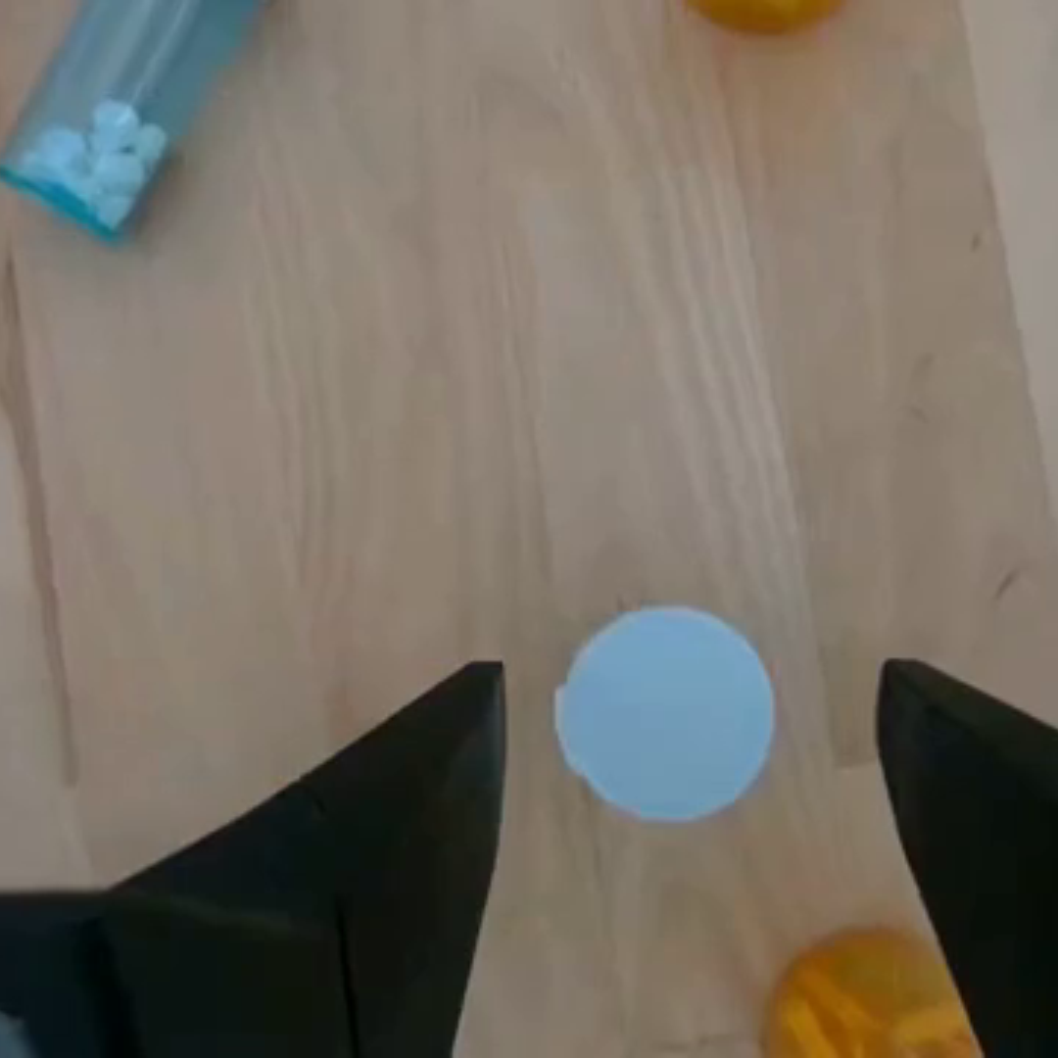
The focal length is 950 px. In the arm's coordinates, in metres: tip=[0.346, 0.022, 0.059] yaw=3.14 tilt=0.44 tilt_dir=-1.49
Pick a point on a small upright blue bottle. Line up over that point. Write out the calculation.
Small upright blue bottle: at (665, 709)
Going straight down, the gripper lands at: (684, 689)
Error right in the image ≈ -0.002 m
Error up in the image ≈ -0.002 m
Image right, in the arm's axes = (cos(yaw), sin(yaw)) = (cos(3.14), sin(3.14)) = (-1.000, 0.002)
Image up, in the arm's axes = (-sin(yaw), cos(yaw)) = (-0.002, -1.000)
Move = error right · image right + error up · image up = -0.002 · (-1.000, 0.002) + (-0.002) · (-0.002, -1.000) = (0.002, 0.002) m
New position = tip + move = (0.346, 0.022) + (0.002, 0.002) = (0.348, 0.024) m
Distance to move = √(0.002² + 0.002²) = 0.003 m
Lined up before moving (within 0.02 m)? 0.003 < 0.02, so yes
